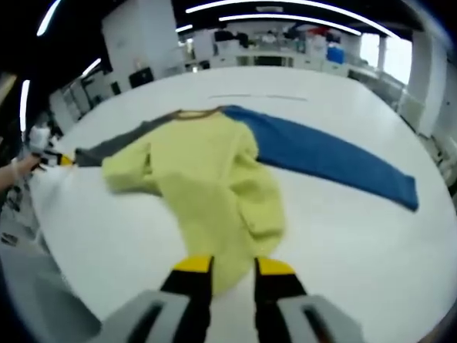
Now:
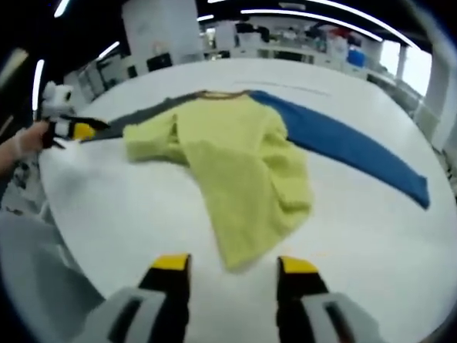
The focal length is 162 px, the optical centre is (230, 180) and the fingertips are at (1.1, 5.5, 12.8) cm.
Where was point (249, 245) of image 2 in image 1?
[221, 276]
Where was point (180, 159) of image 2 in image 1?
[156, 191]
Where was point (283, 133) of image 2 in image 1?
[254, 153]
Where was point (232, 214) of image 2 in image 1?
[205, 246]
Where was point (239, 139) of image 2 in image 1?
[209, 166]
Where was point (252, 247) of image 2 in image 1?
[223, 277]
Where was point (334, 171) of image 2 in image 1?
[310, 187]
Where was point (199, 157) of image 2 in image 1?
[173, 189]
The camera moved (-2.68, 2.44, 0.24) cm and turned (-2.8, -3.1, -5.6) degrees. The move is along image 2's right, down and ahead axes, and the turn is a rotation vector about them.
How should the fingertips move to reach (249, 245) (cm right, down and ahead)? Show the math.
In image 1: (221, 276)
Lens distortion: too large to triangulate
Depth by eye ~ 13.4 cm
Right of the camera ~ 1.7 cm
Down from the camera ~ 5.7 cm
Offset = (right, down, depth) - fingertips = (1.7, 5.7, 13.4) - (1.1, 5.5, 12.8) = (0.6, 0.2, 0.6) cm
Would the fingertips close on that exact spot? maybe
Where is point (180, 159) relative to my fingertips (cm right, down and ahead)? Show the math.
In image 1: (156, 191)
Lens distortion: small
Without the rotation = (156, 191) rotated by (2.8, 3.1, 5.6) degrees = (166, 176)
Parallax in y = 176 - 159 = 17 px
Pixels from centre = 176 - 180 = -4 px
Depth = (focal length * move down - pixels from centre * move ahead) / parallax = (162 * 2.44 - (-4) * 0.24) / 17 = (395.28 - (-0.96)) / 17 = 396.24 / 17 = 23.3 cm
Right of the camera ~ -7.4 cm
Down from the camera ~ -3.2 cm
Offset = (right, down, depth) - fingertips = (-7.4, -3.2, 23.3) - (1.1, 5.5, 12.8) = (-8.5, -8.7, 10.5) cm
Would the fingertips close on that exact spot? no
